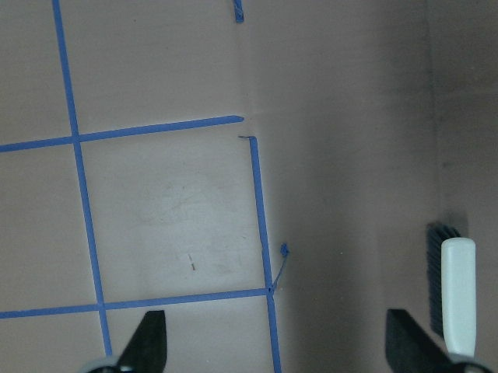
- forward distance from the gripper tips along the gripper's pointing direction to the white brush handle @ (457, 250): 26.4 cm
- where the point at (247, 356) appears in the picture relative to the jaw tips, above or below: below
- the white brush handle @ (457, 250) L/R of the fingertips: right
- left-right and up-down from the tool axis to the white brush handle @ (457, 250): 22.9 cm to the right and 4.6 cm down
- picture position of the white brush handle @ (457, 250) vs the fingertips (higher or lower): higher
